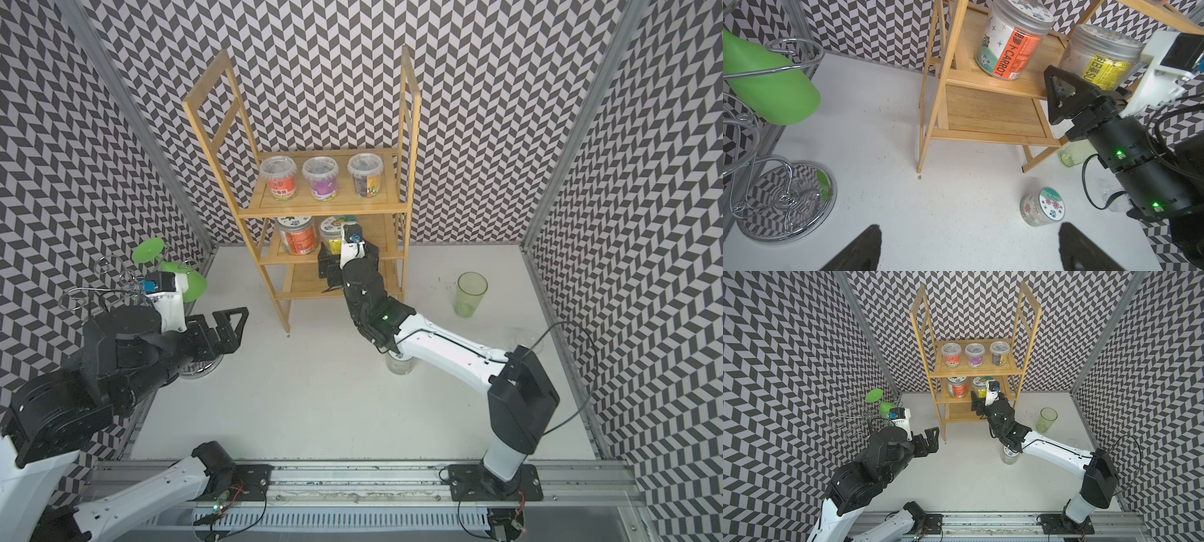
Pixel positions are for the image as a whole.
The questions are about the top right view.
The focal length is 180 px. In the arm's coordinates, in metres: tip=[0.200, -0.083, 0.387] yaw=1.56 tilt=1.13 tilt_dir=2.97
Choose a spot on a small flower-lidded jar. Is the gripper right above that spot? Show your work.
Small flower-lidded jar: pixel (1042, 206)
Spot straight below the gripper: (905, 257)
Gap right in the image ~ 0.303 m
Gap up in the image ~ 0.097 m
Image right, in the arm's axes = (cos(yaw), sin(yaw)) = (cos(1.56), sin(1.56)) = (0.011, 1.000)
Image up, in the arm's axes = (-sin(yaw), cos(yaw)) = (-1.000, 0.011)
Move = gap right * image right + gap up * image up = 0.303 * (0.011, 1.000) + 0.097 * (-1.000, 0.011) = (-0.094, 0.304) m
Goal = tip + move = (0.200, -0.083) + (-0.094, 0.304) = (0.106, 0.221) m
Length of the move = sqrt((-0.094)**2 + 0.304**2) = 0.318 m
Lined up (within 0.02 m)? 0.318 >= 0.02, so no
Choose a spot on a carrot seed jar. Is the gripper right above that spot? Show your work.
Carrot seed jar: pixel (1009, 35)
Spot straight below the gripper: (905, 257)
Gap right in the image ~ 0.062 m
Gap up in the image ~ 0.204 m
Image right, in the arm's axes = (cos(yaw), sin(yaw)) = (cos(1.56), sin(1.56)) = (0.011, 1.000)
Image up, in the arm's axes = (-sin(yaw), cos(yaw)) = (-1.000, 0.011)
Move = gap right * image right + gap up * image up = 0.062 * (0.011, 1.000) + 0.204 * (-1.000, 0.011) = (-0.203, 0.064) m
Goal = tip + move = (0.200, -0.083) + (-0.203, 0.064) = (-0.003, -0.019) m
Length of the move = sqrt((-0.203)**2 + 0.064**2) = 0.213 m
Lined up (within 0.02 m)? 0.213 >= 0.02, so no
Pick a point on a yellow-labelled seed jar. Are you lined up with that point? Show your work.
Yellow-labelled seed jar: pixel (1098, 63)
Spot straight below the gripper: (905, 257)
Gap right in the image ~ 0.184 m
Gap up in the image ~ 0.188 m
Image right, in the arm's axes = (cos(yaw), sin(yaw)) = (cos(1.56), sin(1.56)) = (0.011, 1.000)
Image up, in the arm's axes = (-sin(yaw), cos(yaw)) = (-1.000, 0.011)
Move = gap right * image right + gap up * image up = 0.184 * (0.011, 1.000) + 0.188 * (-1.000, 0.011) = (-0.186, 0.186) m
Goal = tip + move = (0.200, -0.083) + (-0.186, 0.186) = (0.014, 0.103) m
Length of the move = sqrt((-0.186)**2 + 0.186**2) = 0.263 m
Lined up (within 0.02 m)? 0.263 >= 0.02, so no
